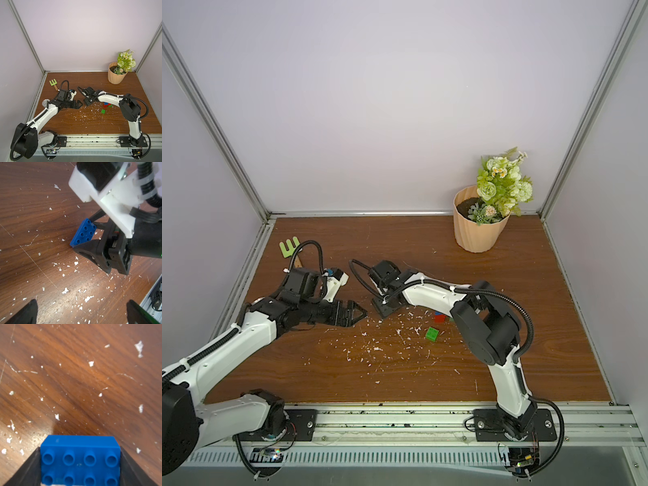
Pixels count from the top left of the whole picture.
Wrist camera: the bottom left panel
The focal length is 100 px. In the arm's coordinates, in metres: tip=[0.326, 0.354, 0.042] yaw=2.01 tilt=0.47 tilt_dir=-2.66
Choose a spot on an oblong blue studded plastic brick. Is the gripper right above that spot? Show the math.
Oblong blue studded plastic brick: pixel (80, 454)
Where the gripper would land: (77, 454)
Error right in the image ~ 0.002 m
Error up in the image ~ 0.009 m
Image right, in the arm's axes = (cos(yaw), sin(yaw)) = (cos(2.01), sin(2.01)) = (-0.425, 0.905)
Image up, in the arm's axes = (-sin(yaw), cos(yaw)) = (-0.905, -0.425)
Move = error right * image right + error up * image up = 0.002 * (-0.425, 0.905) + 0.009 * (-0.905, -0.425) = (-0.009, -0.002) m
New position = tip + move = (0.326, 0.354) + (-0.009, -0.002) = (0.317, 0.352) m
Length of the move = sqrt((-0.009)**2 + (-0.002)**2) = 0.009 m
Lined up (within 0.02 m)? 0.009 < 0.02, so yes
